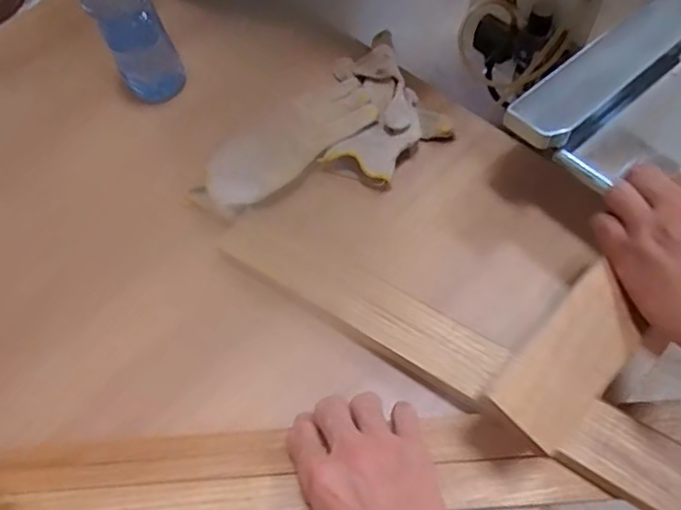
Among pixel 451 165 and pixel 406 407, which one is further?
pixel 451 165

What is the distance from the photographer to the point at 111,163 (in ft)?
2.006

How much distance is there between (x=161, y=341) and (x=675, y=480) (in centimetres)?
40.1

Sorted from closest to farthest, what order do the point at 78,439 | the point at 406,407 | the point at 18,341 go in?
the point at 406,407, the point at 78,439, the point at 18,341

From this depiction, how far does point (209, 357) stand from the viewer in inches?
18.84

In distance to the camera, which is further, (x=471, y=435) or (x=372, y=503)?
(x=471, y=435)

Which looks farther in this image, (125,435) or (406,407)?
(125,435)

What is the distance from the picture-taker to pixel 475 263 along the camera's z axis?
50.5cm

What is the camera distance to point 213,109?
2.035 ft

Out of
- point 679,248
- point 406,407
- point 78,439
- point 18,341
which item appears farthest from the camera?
point 18,341

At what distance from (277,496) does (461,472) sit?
0.436 feet

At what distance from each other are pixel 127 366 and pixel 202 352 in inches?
2.66

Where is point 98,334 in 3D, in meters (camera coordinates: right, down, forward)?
(-0.215, 0.071, 0.505)

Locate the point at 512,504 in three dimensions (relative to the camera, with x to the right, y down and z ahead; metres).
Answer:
(0.121, 0.176, 0.400)

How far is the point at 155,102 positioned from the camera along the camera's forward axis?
62.8cm

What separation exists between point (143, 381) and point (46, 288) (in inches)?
5.65

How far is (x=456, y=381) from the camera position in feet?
1.410

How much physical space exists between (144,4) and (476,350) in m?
0.440

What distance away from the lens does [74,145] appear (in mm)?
636

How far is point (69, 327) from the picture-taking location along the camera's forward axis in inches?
20.31

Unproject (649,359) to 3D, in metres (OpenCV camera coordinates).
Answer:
(0.247, 0.084, 0.454)

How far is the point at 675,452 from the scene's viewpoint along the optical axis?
38.6cm

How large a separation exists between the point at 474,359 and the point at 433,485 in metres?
0.110
